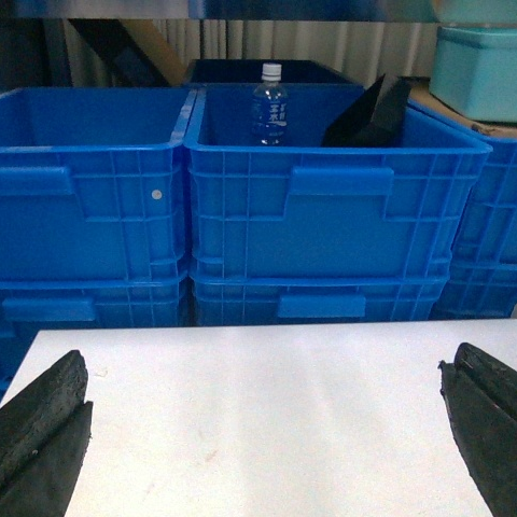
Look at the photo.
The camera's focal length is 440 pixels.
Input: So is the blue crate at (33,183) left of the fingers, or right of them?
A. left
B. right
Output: A.
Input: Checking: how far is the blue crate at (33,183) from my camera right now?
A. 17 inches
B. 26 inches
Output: A.
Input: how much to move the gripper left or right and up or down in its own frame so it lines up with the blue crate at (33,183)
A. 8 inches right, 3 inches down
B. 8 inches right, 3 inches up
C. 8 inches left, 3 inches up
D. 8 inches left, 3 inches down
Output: D.
